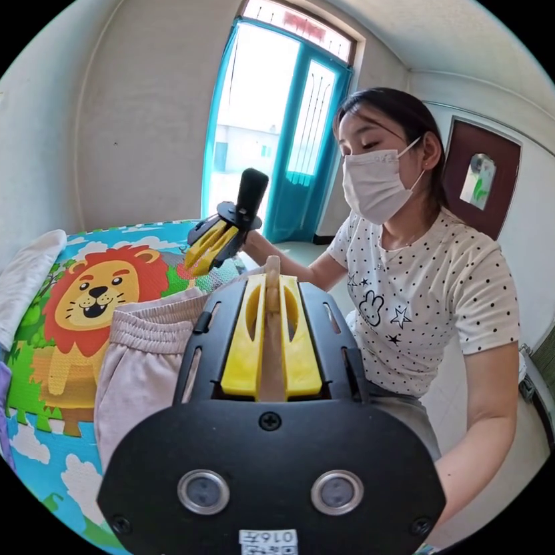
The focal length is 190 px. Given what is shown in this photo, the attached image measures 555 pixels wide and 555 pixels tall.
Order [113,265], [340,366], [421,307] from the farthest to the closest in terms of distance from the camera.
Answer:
[113,265] > [421,307] > [340,366]

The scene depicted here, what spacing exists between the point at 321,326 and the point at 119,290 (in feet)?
1.682

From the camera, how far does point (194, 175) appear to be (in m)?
1.374

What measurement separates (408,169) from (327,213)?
237.5 centimetres

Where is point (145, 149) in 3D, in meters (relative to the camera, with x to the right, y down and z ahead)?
(-1.011, -0.976, 1.022)

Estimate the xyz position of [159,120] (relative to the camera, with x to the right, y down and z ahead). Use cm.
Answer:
(-89.1, -118.0, 93.6)

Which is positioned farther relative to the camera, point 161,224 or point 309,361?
point 161,224

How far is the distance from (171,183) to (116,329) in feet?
4.830

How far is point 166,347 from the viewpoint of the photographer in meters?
0.294

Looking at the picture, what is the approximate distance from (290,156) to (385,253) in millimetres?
1962

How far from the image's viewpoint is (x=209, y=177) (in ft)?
4.890

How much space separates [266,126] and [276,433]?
2.121m

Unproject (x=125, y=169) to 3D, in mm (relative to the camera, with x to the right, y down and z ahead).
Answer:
(-1185, -831, 1019)

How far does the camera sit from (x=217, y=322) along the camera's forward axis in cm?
8.6

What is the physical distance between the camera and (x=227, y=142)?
1.435m

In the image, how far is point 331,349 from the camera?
0.246 feet

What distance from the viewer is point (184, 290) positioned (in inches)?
17.04

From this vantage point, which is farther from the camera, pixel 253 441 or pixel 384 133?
pixel 384 133

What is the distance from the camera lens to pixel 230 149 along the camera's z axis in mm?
1500

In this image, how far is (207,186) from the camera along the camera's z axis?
1.507 metres

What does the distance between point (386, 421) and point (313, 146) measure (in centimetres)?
245.6

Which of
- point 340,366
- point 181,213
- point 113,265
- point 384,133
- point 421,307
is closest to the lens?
point 340,366
